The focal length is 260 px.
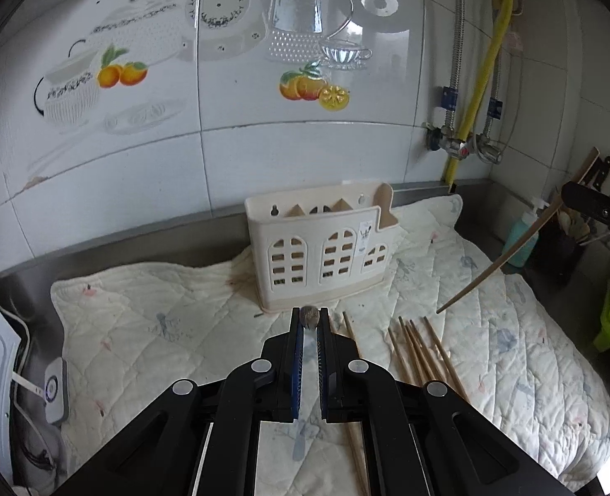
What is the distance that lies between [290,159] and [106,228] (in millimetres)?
281

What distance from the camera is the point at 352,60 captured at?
0.904 ft

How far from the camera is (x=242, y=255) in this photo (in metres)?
0.34

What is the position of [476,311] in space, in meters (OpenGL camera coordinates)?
(0.270, -0.099, -0.328)

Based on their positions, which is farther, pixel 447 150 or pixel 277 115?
pixel 447 150

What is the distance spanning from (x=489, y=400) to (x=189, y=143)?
48.6cm

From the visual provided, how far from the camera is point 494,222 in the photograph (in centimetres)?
53.4

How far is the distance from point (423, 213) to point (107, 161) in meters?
0.51

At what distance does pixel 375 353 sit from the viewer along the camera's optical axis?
284 millimetres

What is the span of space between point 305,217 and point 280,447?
236 millimetres

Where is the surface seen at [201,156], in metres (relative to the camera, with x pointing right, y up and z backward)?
(-0.130, 0.114, -0.287)

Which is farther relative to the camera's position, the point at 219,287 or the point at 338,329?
the point at 219,287

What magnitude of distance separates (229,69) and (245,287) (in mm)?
297

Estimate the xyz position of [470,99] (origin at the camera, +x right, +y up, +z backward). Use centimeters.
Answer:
(33.0, 30.1, -36.9)

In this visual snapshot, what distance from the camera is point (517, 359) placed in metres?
0.24

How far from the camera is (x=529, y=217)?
1.258 ft

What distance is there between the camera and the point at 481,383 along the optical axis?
0.23 meters

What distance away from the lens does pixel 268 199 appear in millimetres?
304

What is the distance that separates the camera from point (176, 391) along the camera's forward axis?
0.06 metres

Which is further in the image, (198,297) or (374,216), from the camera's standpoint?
(198,297)
